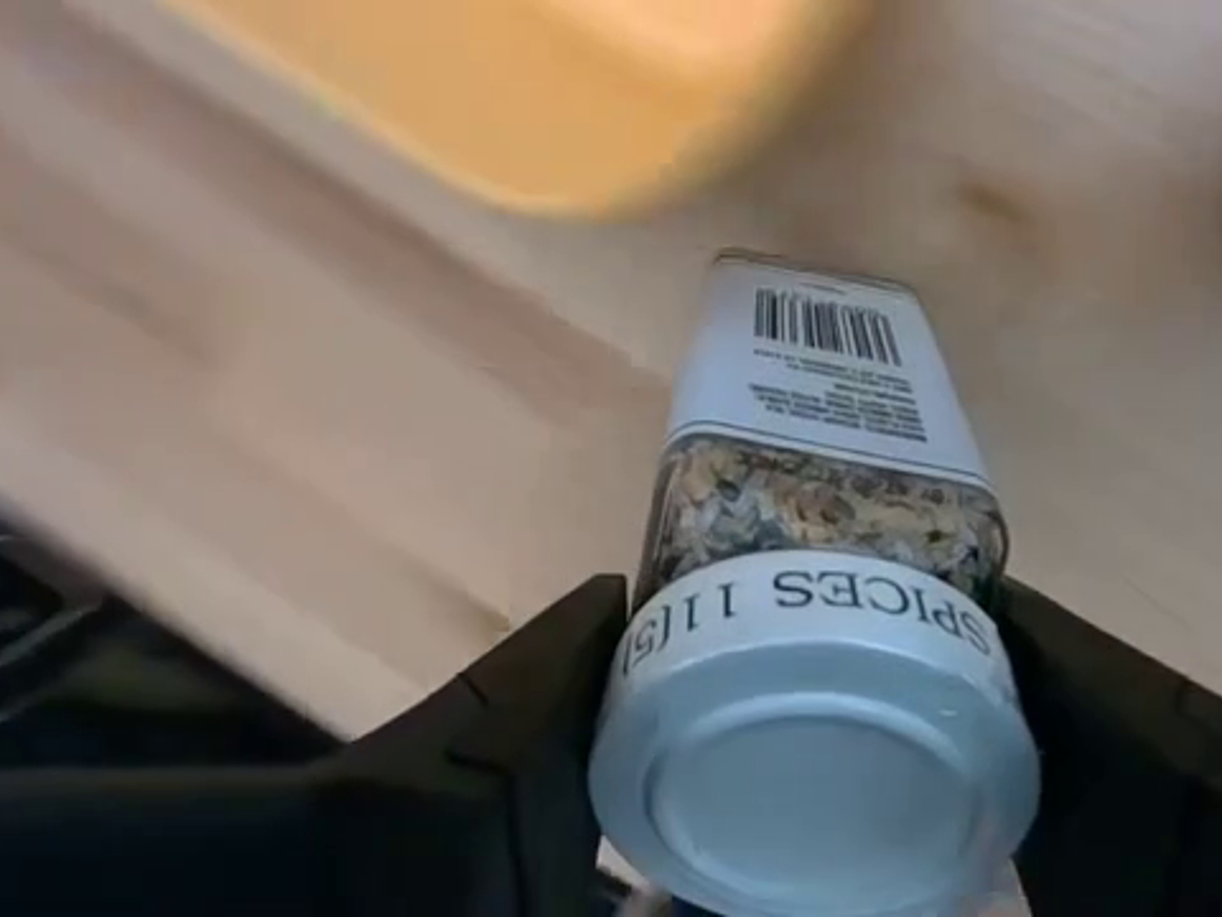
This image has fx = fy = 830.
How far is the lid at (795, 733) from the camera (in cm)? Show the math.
Actual size ≈ 3.9 cm
Opposite edges: (599, 733), (1027, 733)
Size in the image = 1027 - 599 = 428 px
Distance from the camera = focal length · actual size / size in the image = 830 · 3.9 / 428 = 7.6 cm
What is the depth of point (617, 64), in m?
0.169
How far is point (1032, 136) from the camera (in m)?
0.156
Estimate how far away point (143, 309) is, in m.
0.237
